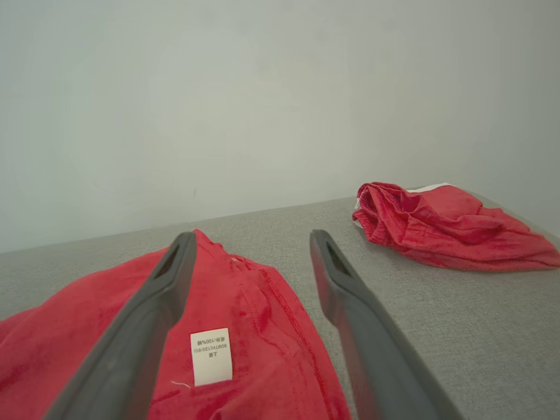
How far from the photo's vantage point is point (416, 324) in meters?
0.226

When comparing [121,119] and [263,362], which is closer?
[263,362]

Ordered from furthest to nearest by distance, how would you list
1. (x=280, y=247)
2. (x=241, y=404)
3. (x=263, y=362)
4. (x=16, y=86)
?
(x=16, y=86), (x=280, y=247), (x=263, y=362), (x=241, y=404)

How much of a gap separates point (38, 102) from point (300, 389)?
0.678m

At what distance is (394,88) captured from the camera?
0.555 metres

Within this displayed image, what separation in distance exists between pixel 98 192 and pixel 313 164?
0.463m

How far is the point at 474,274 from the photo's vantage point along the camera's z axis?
269mm

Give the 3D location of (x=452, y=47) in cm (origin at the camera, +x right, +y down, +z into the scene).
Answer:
(30.9, -29.0, 53.6)

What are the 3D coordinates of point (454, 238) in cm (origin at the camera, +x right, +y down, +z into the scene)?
(16.6, 2.7, 27.7)

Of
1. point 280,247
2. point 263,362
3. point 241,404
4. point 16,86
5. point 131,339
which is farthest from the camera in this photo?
point 16,86

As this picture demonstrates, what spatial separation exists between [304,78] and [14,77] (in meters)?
0.547

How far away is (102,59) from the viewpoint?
51.0 centimetres

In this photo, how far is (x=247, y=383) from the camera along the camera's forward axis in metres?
0.172

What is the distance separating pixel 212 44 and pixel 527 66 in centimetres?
58.1

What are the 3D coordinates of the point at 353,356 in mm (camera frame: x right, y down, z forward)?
(19, 37, 71)

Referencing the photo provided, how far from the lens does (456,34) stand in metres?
0.529

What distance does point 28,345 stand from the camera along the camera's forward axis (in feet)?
0.586

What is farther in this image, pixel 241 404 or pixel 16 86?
pixel 16 86

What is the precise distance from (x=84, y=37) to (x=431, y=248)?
63.5cm

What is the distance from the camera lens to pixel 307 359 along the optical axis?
0.191 meters

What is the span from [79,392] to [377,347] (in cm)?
6.4

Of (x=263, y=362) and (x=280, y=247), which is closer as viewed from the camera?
(x=263, y=362)

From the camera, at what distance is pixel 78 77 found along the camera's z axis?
0.517 m
